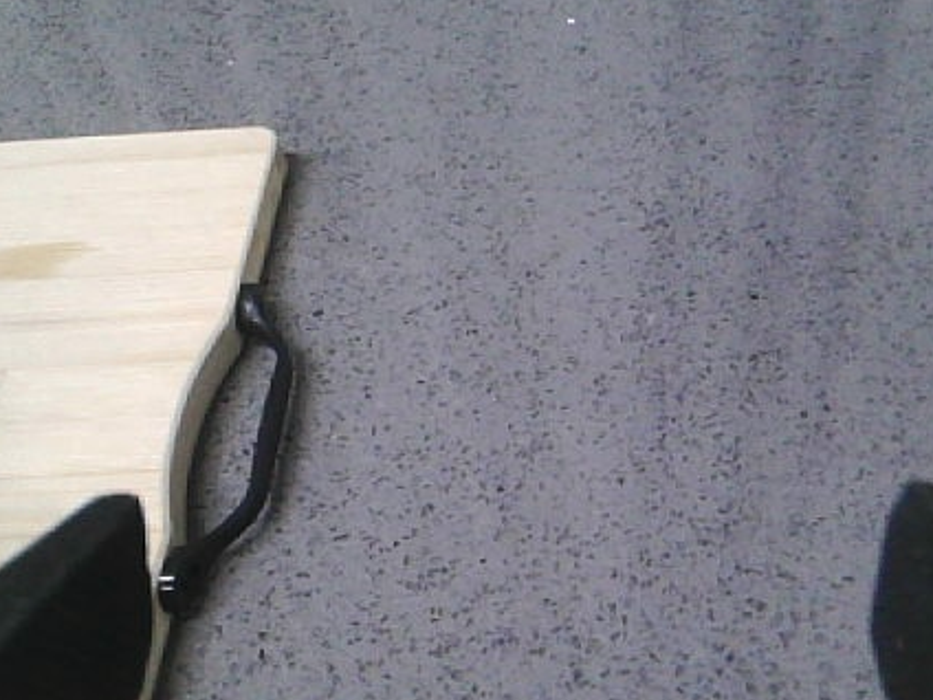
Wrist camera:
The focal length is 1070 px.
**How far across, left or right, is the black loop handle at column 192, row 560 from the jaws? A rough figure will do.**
left: 9 cm

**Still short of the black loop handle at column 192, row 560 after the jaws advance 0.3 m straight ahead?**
nope

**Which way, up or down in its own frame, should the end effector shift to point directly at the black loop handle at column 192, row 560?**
down

